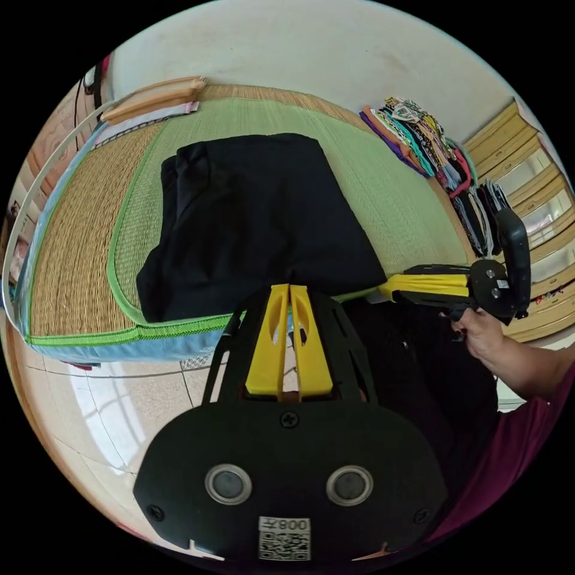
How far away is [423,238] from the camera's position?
495 mm

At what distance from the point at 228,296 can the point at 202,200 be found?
180 millimetres

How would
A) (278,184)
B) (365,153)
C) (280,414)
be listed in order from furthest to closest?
(365,153) > (278,184) > (280,414)

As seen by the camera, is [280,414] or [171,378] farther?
[171,378]

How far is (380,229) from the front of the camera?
0.41 meters

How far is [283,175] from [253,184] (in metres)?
0.08

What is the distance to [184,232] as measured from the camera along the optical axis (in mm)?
223

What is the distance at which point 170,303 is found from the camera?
0.21 meters

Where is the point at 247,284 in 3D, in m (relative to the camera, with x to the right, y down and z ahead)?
(-0.064, -0.013, 0.245)

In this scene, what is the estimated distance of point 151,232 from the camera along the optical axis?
0.24m

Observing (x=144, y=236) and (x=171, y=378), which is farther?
(x=171, y=378)

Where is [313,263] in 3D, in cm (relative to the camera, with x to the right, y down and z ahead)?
(4.0, -5.1, 28.8)

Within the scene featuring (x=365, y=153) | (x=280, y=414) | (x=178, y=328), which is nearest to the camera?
(x=280, y=414)

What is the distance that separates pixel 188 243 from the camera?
0.22m

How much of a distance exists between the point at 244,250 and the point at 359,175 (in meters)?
0.52

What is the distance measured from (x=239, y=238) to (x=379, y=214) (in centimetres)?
41.6

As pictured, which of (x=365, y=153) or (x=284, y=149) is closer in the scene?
(x=284, y=149)

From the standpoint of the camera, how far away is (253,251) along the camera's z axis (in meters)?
0.26

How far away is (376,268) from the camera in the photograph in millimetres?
323

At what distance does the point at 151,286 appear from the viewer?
19.0 cm

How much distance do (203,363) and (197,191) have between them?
2.984ft

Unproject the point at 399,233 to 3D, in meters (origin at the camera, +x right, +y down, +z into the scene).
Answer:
(0.337, -0.181, 0.438)

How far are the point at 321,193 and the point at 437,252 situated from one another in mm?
544
